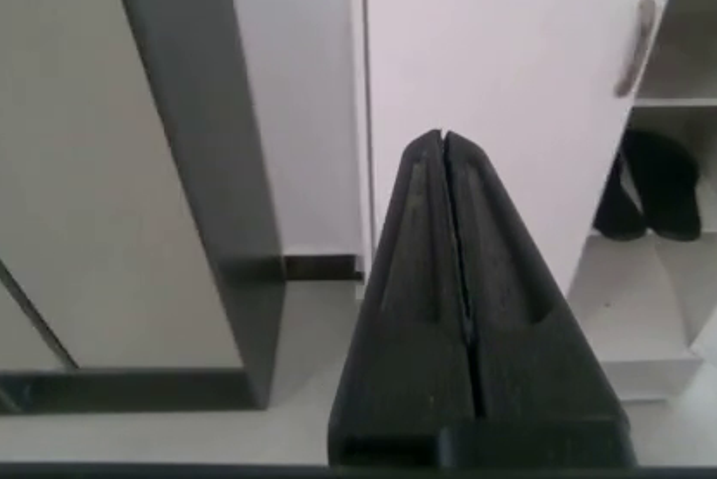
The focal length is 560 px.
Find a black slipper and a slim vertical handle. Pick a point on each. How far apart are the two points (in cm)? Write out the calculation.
Black slipper: at (662, 165), depth ≈ 81.4 cm
Slim vertical handle: at (647, 6), depth ≈ 46.1 cm
Offset in the image plane ≈ 21.8 cm
Depth offset = 81.4 − 46.1 = 35.3 cm
Distance = √(offset in the image plane² + depth offset²) = √(21.8² + 35.3²) = 41.5 cm
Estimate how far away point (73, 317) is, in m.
0.734
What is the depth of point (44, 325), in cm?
74.7
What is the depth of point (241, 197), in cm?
78.7
